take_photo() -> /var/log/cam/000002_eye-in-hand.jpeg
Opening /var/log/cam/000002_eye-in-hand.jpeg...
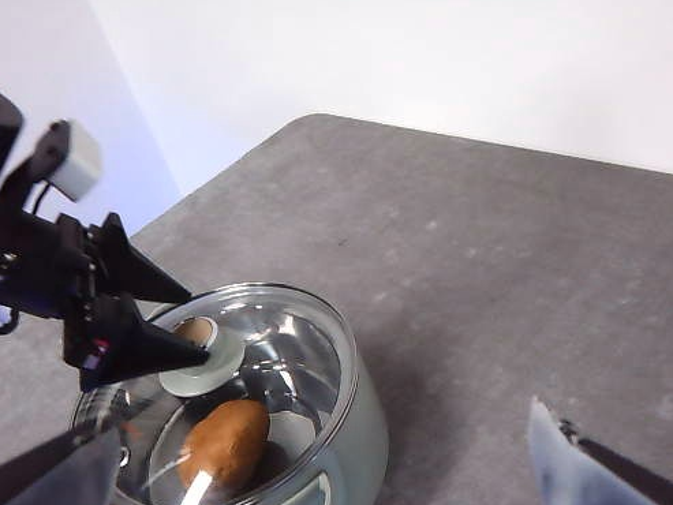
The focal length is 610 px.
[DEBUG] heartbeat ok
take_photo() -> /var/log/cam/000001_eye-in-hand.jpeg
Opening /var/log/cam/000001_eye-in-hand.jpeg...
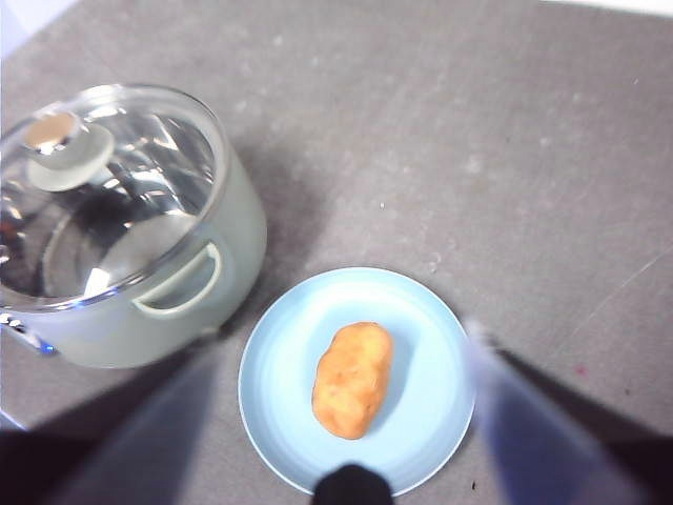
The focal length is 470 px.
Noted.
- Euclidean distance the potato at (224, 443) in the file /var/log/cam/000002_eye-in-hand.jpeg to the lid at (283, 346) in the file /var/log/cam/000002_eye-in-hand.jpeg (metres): 0.12
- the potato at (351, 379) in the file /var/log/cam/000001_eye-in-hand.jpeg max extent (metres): 0.09
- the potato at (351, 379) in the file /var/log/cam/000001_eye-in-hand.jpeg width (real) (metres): 0.06
